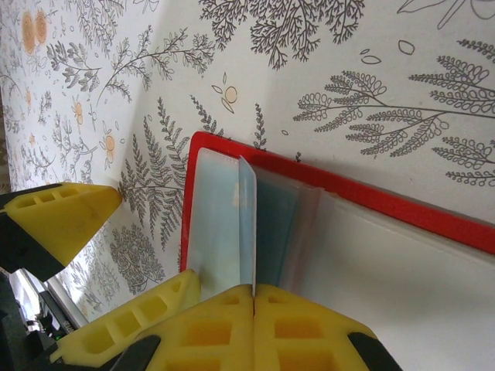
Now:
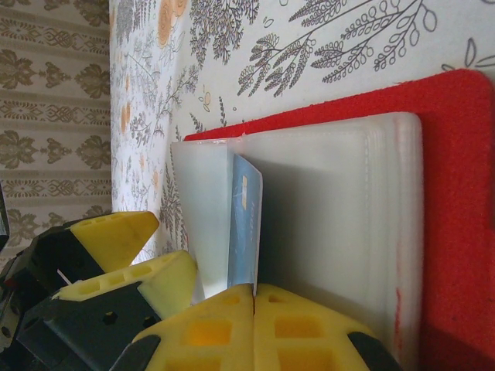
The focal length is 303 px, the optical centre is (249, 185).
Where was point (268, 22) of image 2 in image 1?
[371, 58]
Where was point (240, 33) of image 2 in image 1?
[313, 44]
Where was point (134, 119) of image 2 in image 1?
[59, 46]
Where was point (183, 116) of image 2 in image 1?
[176, 93]
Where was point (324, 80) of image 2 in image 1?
[449, 175]
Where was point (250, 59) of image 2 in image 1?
[327, 88]
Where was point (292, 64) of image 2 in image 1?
[402, 132]
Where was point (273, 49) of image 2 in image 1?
[372, 97]
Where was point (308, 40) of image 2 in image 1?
[437, 119]
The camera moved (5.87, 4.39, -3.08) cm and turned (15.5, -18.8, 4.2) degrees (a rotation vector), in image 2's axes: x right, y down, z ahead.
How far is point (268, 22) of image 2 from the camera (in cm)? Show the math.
Match in image 1: (371, 58)
Lens distortion: small
Corrected for the turn = (371, 58) rotated by (-15.5, 18.8, -4.2) degrees = (483, 118)
Disparity in x = 483 - 268 = 215 px
Pixels from centre = 483 - 249 = 234 px
Depth = (focal length × move right - pixels from centre × move ahead) / disparity = (303 × 5.87 - 234 × (-3.08)) / 215 = (1778.61 - (-720.72)) / 215 = 2499.33 / 215 = 11.6 cm
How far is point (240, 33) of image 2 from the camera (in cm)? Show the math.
Match in image 1: (313, 44)
Lens distortion: small
Corrected for the turn = (313, 44) rotated by (-15.5, 18.8, -4.2) degrees = (409, 116)
Disparity in x = 409 - 240 = 169 px
Pixels from centre = 409 - 249 = 160 px
Depth = (focal length × move right - pixels from centre × move ahead) / disparity = (303 × 5.87 - 160 × (-3.08)) / 169 = (1778.61 - (-492.8)) / 169 = 2271.41 / 169 = 13.4 cm
